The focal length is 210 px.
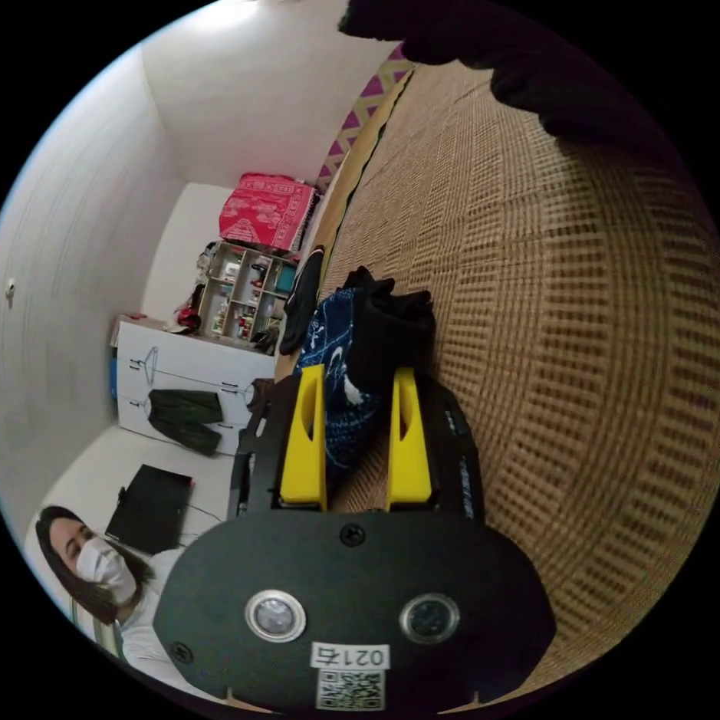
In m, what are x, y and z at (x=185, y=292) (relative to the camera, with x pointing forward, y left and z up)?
(2.341, 2.435, 0.962)

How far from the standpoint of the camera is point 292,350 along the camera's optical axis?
791 millimetres

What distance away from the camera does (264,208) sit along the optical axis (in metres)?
2.09

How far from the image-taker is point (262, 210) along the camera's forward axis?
6.868 ft

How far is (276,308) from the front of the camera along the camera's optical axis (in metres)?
2.68

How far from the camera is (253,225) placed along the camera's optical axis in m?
2.12

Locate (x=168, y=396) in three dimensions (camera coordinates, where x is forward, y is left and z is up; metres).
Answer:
(1.846, 2.179, -0.388)

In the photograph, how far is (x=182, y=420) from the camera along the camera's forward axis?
1.92m

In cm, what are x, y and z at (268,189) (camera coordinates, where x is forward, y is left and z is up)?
(202.5, 111.2, 210.4)

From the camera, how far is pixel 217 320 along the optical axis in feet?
8.12

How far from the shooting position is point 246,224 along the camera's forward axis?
6.900 feet

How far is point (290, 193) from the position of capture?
2093mm
